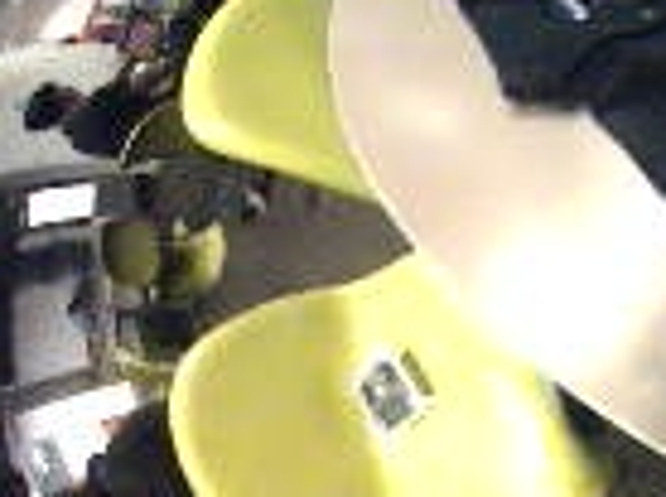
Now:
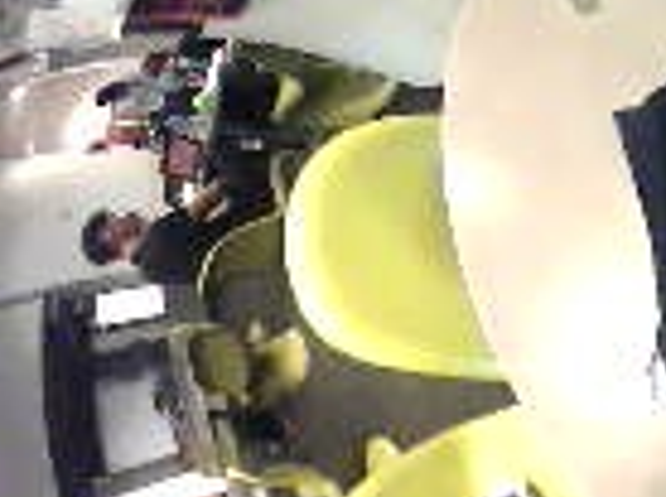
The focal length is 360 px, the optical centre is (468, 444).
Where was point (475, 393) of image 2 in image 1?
hidden
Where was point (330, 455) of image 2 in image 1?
hidden
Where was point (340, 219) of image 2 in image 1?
[242, 35]
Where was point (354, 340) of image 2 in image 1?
[218, 133]
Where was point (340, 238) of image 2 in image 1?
[236, 50]
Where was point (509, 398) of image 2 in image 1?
hidden
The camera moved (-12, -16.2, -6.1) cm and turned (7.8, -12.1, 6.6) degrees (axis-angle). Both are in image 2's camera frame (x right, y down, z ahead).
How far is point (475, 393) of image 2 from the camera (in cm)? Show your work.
In image 1: hidden, so can't triangulate
Depth ~ 146.3 cm
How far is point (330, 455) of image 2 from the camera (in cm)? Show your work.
In image 1: hidden, so can't triangulate
Depth ~ 256.1 cm
